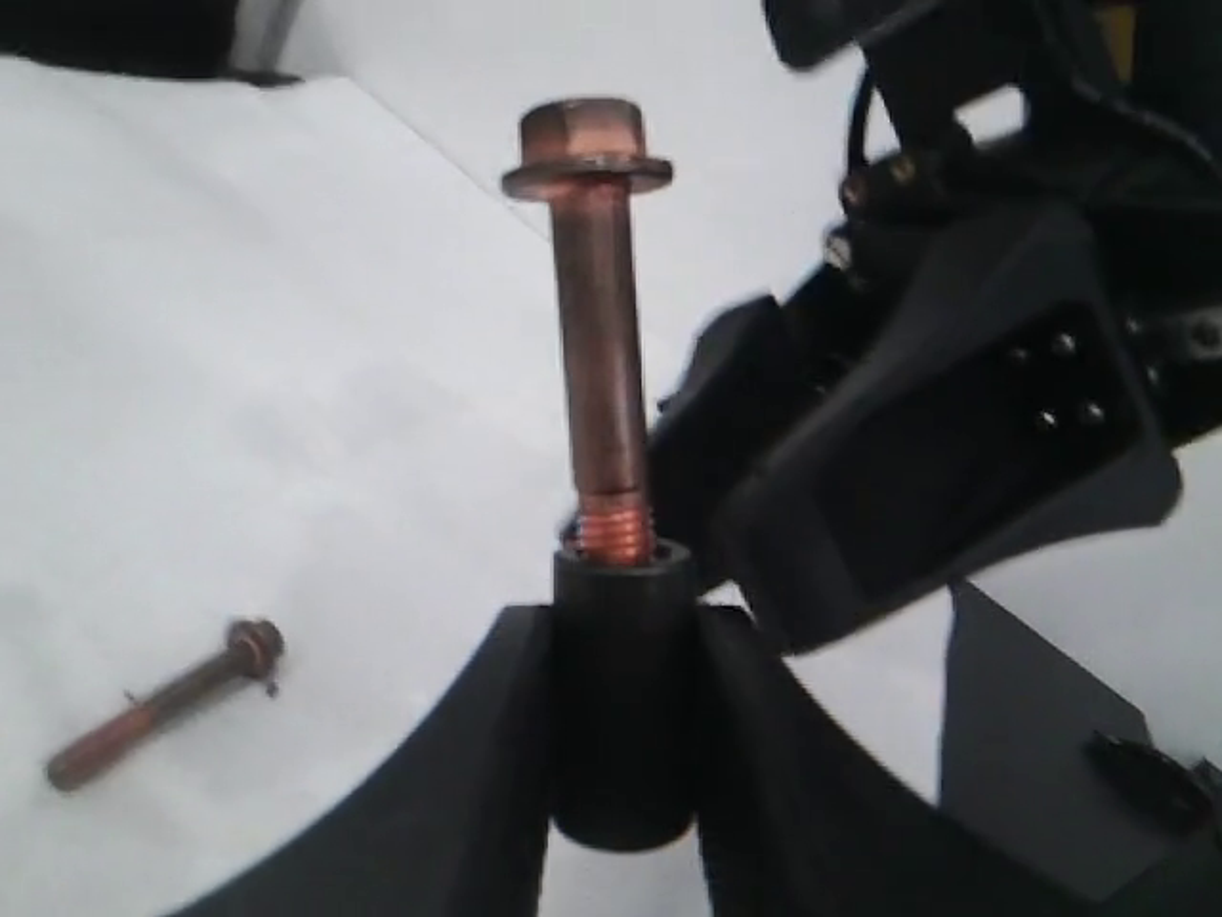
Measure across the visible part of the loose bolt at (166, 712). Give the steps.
True span: about 7.7 cm
Endpoints: (62, 789), (278, 631)
Span in pixels = sqrt((278 - 62)^2 + (789 - 631)^2) = 268 px
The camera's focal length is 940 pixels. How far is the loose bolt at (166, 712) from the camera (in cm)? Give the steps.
Distance = focal length * true span / span in pixels = 940 * 7.7 / 268 = 27.0 cm
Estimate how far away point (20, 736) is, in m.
0.239
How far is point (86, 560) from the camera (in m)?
0.289
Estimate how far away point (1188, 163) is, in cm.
15.9
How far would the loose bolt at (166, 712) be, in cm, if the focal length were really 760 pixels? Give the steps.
Distance = focal length * true span / span in pixels = 760 * 7.7 / 268 = 21.8 cm
